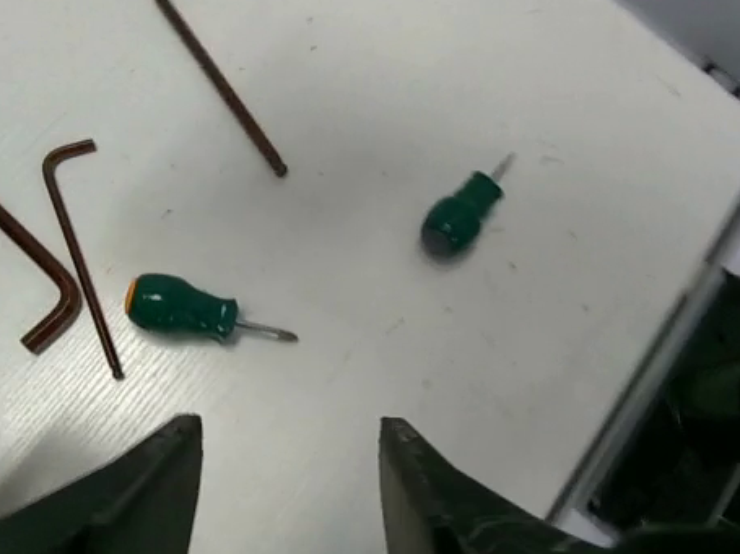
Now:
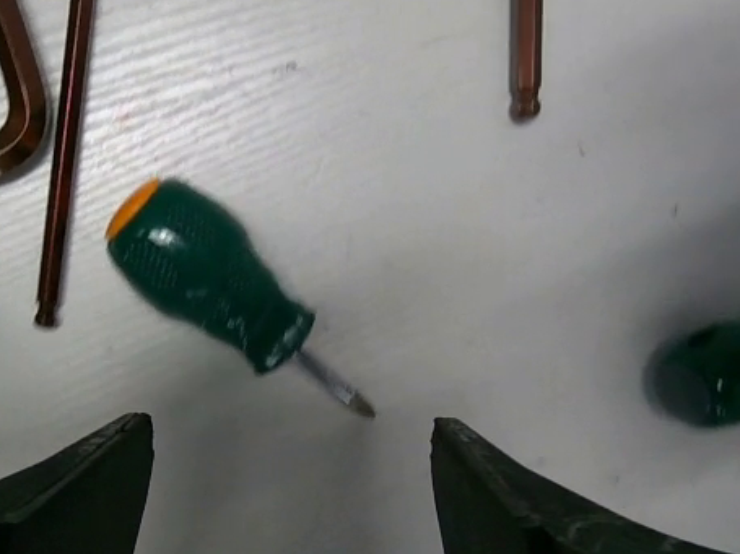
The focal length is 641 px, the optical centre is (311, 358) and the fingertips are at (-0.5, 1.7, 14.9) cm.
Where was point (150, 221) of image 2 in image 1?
[142, 292]
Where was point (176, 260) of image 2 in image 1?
[160, 303]
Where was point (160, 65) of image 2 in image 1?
[112, 246]
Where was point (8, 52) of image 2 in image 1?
[47, 264]
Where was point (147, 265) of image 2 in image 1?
[149, 311]
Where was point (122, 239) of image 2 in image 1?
[133, 305]
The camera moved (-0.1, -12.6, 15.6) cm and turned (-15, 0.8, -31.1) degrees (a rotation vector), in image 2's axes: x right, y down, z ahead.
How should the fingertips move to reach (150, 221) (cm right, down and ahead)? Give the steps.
In image 1: (142, 292)
Lens distortion: small
With the camera's turn undone = (142, 292) rotated by (15, -0.8, 31.1) degrees = (229, 31)
Parallax in y = 31 - 221 = -190 px
Pixels from centre = 31 - 358 = -327 px
Depth = (focal length · move down - pixels from centre · move ahead) / parallax = (641 · (-12.6) - (-327) · 15.6) / (-190) = (-8076.6 - (-5101.2)) / (-190) = -2975.4 / (-190) = 15.7 cm
Right of the camera = (x - centre x) · depth / focal length = (150 - 311) · 15.7 / 641 = -3.9 cm
Down from the camera = (y - centre y) · depth / focal length = (221 - 358) · 15.7 / 641 = -3.4 cm
From the fingertips = (right, down, depth) - fingertips = (-3.9, -3.4, 15.7) - (-0.5, 1.7, 14.9) = (-3.4, -5.1, 0.8) cm
If I closed now, would that point be between the fingertips? no
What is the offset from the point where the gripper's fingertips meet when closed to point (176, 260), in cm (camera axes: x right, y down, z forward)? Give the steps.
In image 1: (160, 303)
Lens distortion: small
With the camera's turn undone = (160, 303) rotated by (15, -0.8, 31.1) degrees = (240, 53)
Parallax in y = 53 - 260 = -207 px
Pixels from centre = 53 - 358 = -305 px
Depth = (focal length · move down - pixels from centre · move ahead) / parallax = (641 · (-12.6) - (-305) · 15.6) / (-207) = (-8076.6 - (-4758)) / (-207) = -3318.6 / (-207) = 16.0 cm
Right of the camera = (x - centre x) · depth / focal length = (176 - 311) · 16.0 / 641 = -3.4 cm
Down from the camera = (y - centre y) · depth / focal length = (260 - 358) · 16.0 / 641 = -2.4 cm
From the fingertips = (right, down, depth) - fingertips = (-3.4, -2.4, 16.0) - (-0.5, 1.7, 14.9) = (-2.9, -4.1, 1.1) cm
If I closed now, would that point be between the fingertips? no
